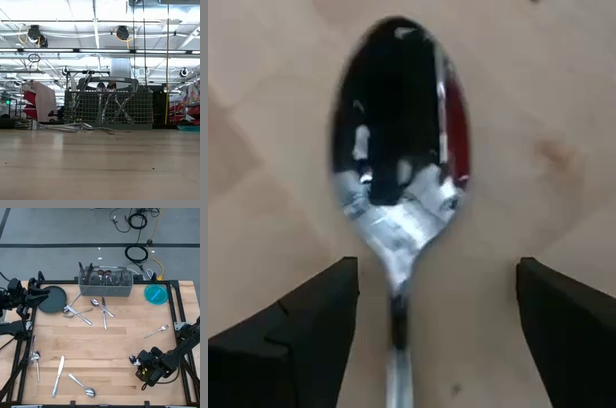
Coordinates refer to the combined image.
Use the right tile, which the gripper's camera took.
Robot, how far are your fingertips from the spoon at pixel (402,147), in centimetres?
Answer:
3.7 centimetres
